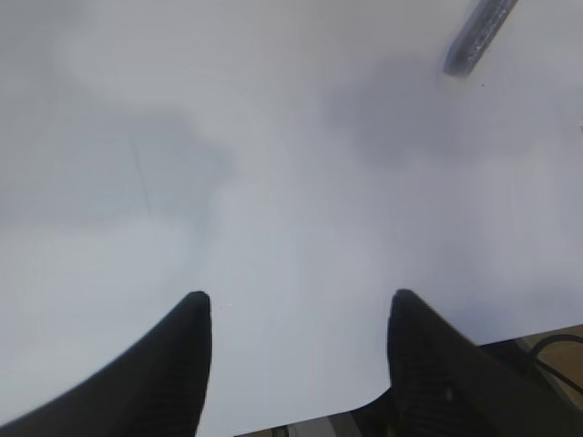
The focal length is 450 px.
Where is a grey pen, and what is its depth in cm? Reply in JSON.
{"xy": [478, 36], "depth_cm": 27.6}
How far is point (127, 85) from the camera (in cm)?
26.0
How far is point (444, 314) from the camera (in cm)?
29.0
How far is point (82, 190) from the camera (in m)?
0.260
